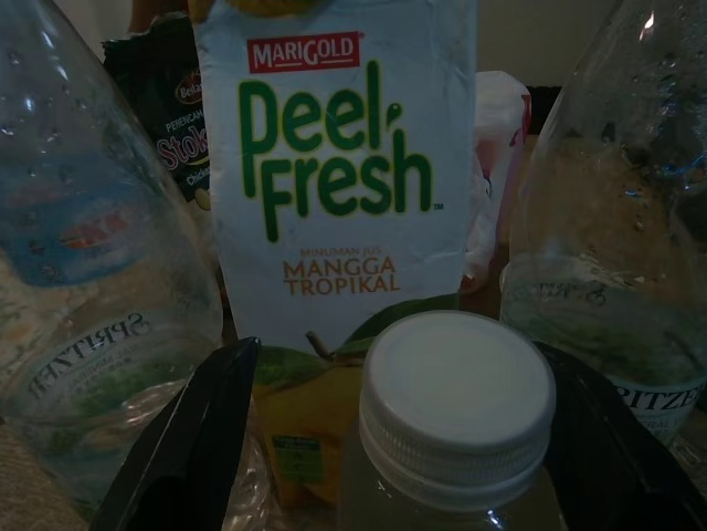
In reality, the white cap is 3.2 centimeters wide.
